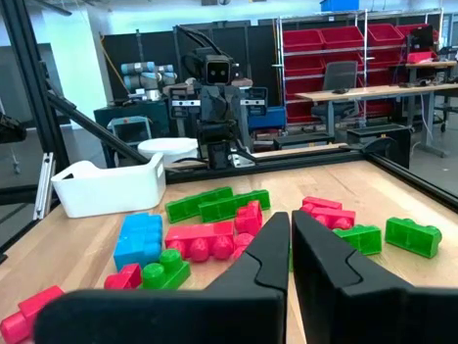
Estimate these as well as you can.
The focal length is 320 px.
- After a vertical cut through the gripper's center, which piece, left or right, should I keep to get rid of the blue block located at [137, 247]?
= right
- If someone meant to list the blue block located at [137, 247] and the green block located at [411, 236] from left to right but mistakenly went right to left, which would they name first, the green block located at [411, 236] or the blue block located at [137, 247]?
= the green block
